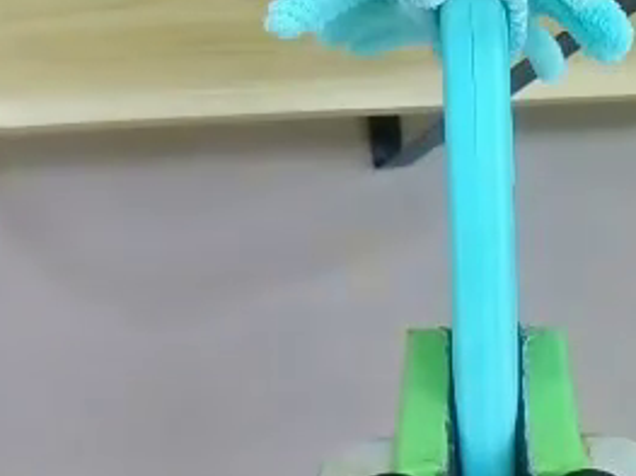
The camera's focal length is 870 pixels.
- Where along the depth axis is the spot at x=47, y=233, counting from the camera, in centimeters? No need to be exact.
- Looks like 54 cm.
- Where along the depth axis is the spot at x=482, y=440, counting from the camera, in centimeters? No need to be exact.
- Looks like 12 cm.
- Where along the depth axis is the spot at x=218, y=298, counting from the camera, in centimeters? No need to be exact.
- Looks like 56 cm.
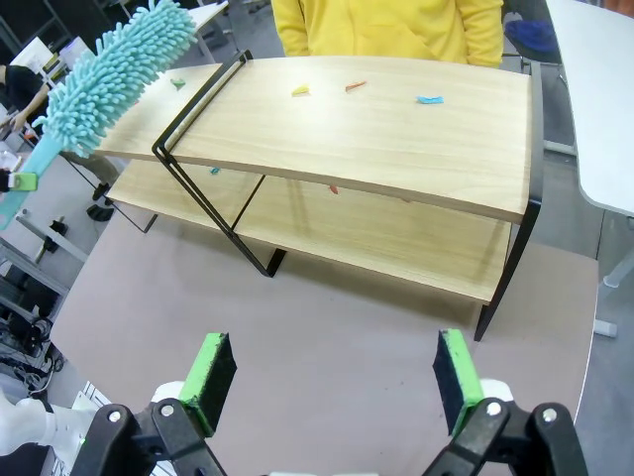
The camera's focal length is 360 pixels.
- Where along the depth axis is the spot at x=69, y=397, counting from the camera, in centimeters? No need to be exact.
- Looks like 158 cm.
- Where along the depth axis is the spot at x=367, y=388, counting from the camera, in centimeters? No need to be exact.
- Looks like 54 cm.
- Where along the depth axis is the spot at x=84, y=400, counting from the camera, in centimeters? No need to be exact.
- Looks like 75 cm.
